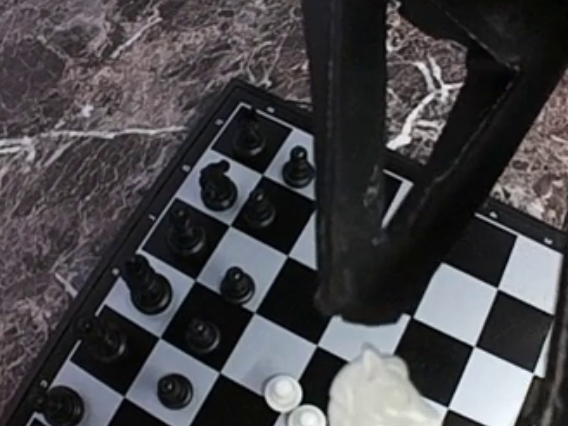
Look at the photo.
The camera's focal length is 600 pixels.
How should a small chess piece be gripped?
Gently, without knocking its neighbours

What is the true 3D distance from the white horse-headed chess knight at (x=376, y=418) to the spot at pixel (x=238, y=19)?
320 mm

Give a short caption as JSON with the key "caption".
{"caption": "A black gripper over a chessboard on a marbled surface"}

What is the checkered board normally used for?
Playing chess

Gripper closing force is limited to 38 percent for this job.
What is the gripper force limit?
The gripper closing force is limited to 38 percent.

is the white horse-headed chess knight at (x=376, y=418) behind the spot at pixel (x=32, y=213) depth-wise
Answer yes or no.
no

